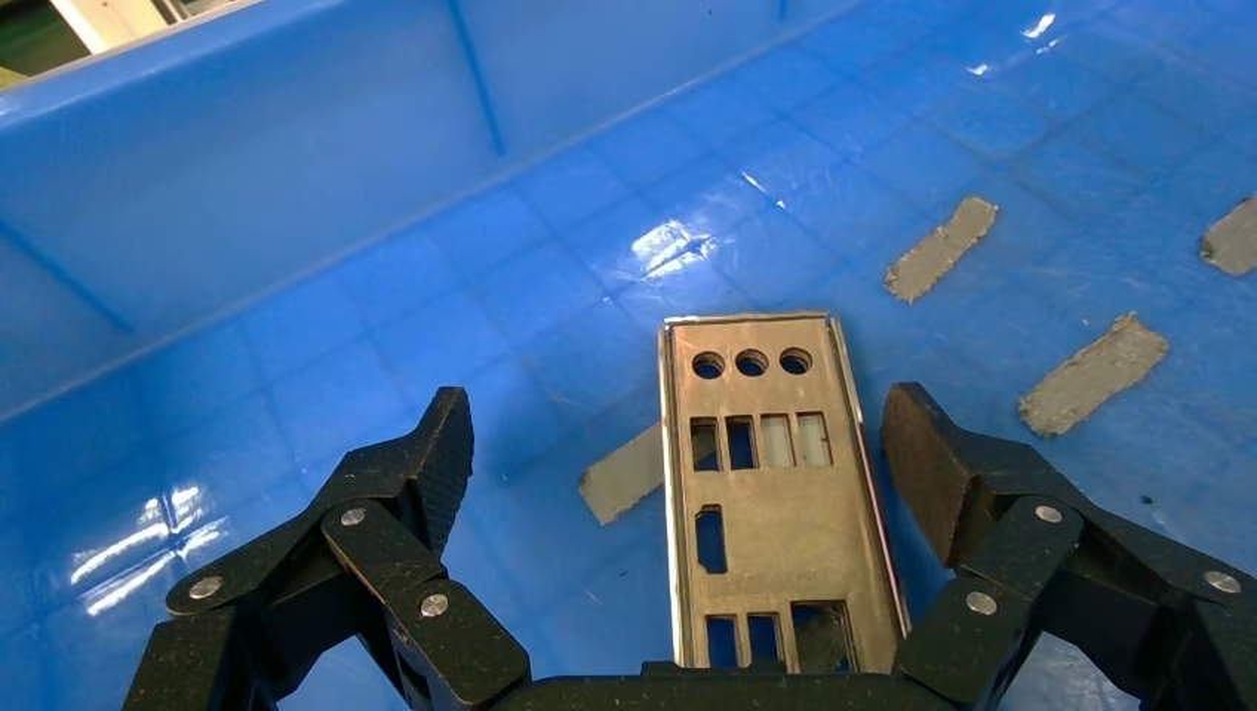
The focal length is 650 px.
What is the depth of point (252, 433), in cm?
18.4
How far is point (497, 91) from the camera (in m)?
0.211
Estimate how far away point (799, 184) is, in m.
0.218
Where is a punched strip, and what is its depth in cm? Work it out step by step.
Location: (771, 504)
Edges: (666, 500), (873, 489)
Span in the image = sqrt((873 - 666)^2 + (500 - 489)^2) = 207 px
True span ≈ 5.0 cm
Distance = focal length * true span / span in the image = 650 * 5.0 / 207 = 15.7 cm
